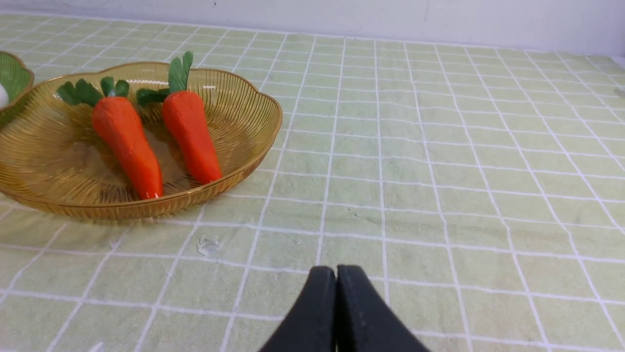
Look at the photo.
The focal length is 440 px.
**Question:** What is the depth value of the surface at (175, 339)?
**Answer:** 26.0 cm

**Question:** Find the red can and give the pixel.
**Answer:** Not in the image

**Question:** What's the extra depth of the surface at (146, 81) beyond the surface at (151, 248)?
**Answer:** 15.2 cm

